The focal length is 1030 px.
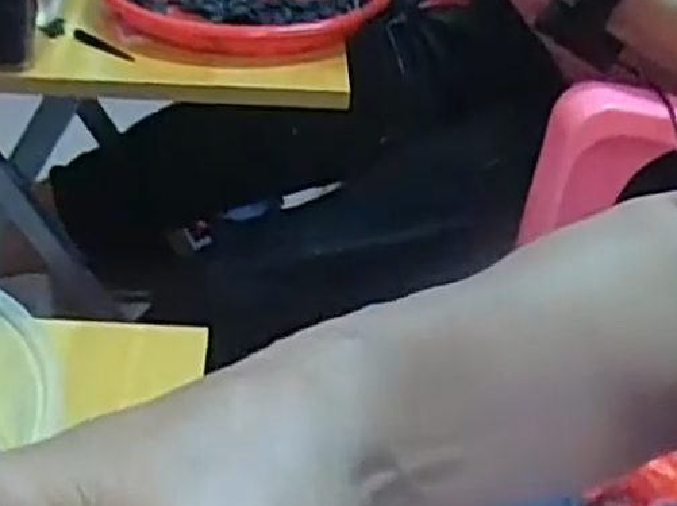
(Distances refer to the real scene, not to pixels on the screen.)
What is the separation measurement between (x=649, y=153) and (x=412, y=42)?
1.090 feet

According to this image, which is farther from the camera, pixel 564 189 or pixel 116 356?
pixel 564 189

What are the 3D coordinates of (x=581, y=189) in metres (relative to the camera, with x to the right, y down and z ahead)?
(0.186, -0.049, 0.789)

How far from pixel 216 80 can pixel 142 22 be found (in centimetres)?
10.0

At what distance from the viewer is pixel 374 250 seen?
2.648ft

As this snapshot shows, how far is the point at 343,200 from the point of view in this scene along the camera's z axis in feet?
2.805

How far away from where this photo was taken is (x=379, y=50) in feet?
3.602

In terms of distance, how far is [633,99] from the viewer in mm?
746

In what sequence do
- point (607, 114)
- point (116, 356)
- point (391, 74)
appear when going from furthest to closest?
point (391, 74) → point (607, 114) → point (116, 356)

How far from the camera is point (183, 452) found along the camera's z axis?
187mm

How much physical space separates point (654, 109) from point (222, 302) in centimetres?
35.7

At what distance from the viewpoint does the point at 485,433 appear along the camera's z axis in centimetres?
27.4

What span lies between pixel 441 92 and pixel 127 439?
0.756 m

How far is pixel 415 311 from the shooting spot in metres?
0.276

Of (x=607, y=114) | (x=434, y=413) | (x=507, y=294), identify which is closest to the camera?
(x=434, y=413)

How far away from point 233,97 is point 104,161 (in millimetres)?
491

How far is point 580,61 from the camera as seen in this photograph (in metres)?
0.803

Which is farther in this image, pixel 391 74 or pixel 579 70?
pixel 391 74

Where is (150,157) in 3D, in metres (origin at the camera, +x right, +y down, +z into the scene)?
(-0.215, -0.110, 1.182)

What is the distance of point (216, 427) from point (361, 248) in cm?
62.0

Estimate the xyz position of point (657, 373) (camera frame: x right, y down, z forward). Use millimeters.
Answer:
(97, 37, 316)

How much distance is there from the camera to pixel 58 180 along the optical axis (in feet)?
3.974

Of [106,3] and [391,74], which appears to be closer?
[106,3]
